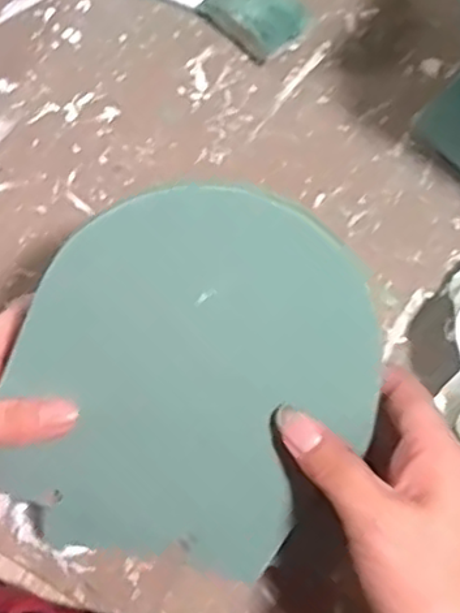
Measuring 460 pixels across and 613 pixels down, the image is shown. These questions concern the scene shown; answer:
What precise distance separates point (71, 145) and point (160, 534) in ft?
0.732

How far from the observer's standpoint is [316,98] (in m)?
0.460

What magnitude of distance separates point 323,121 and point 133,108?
0.363ft

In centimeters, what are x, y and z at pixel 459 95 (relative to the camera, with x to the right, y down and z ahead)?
(12.3, -11.5, 43.4)

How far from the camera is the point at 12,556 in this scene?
400 mm

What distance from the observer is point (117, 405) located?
1.108 ft

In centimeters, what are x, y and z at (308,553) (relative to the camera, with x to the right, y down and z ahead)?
(3.9, 12.7, 40.8)

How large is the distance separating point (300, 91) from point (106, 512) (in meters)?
0.262

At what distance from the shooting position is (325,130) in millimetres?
456

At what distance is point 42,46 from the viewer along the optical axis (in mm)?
455

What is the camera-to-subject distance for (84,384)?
1.091 feet

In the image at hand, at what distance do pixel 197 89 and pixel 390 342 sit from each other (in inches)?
7.18

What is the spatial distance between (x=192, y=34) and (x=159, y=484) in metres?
0.266

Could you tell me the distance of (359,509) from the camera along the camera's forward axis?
30.6 cm

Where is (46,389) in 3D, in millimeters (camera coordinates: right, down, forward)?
(-79, 36, 331)

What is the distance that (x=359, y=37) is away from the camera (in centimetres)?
46.9

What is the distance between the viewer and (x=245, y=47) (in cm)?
44.8
